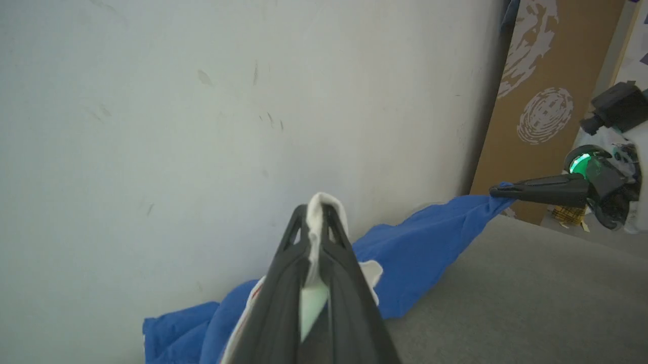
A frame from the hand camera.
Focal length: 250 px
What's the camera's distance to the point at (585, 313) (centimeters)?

26.7 cm

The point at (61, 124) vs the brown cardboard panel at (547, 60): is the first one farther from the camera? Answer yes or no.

no

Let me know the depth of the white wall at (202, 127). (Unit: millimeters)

281 mm

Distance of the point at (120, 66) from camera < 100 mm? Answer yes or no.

no

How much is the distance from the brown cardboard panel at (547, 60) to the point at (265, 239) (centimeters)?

91.9 cm

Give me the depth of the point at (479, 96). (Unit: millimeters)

758 mm

